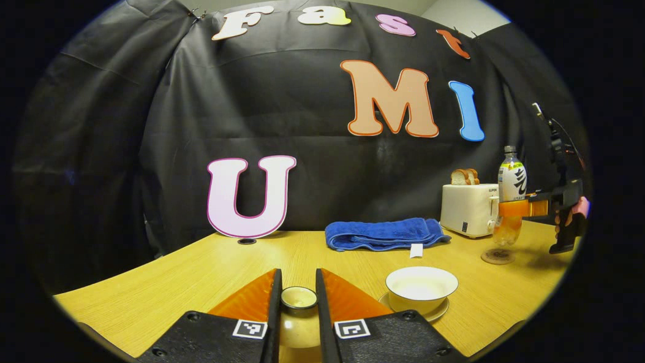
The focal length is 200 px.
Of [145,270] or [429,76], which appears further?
[429,76]

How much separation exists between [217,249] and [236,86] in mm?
628

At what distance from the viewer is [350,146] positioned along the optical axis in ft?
2.06

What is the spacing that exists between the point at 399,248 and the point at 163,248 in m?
0.73

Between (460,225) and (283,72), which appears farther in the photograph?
(283,72)

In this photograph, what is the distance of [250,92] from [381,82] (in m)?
0.47

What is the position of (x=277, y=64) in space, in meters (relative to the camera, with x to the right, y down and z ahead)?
(-0.151, -0.494, 0.591)

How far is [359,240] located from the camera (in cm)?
46.1

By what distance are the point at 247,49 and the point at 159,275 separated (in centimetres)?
88.2

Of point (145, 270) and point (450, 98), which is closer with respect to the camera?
point (145, 270)

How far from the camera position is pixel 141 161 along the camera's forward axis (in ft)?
1.40

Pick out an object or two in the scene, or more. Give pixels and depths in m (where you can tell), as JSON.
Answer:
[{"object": "white toaster", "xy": [467, 208]}, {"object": "coaster", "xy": [498, 257]}, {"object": "folded blue towel", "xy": [384, 233], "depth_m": 0.494}, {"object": "open teacup", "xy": [421, 286]}, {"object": "wooden bench", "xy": [201, 272], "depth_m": 0.267}, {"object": "teacup lid", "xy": [298, 321]}]

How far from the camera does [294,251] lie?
448 mm

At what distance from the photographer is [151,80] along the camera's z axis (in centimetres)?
40.0

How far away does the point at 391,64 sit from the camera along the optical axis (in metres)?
0.61

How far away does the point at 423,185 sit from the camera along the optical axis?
65.0 centimetres

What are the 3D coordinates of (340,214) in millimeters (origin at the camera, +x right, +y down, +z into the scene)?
(63, 124, 647)

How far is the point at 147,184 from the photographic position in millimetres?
442
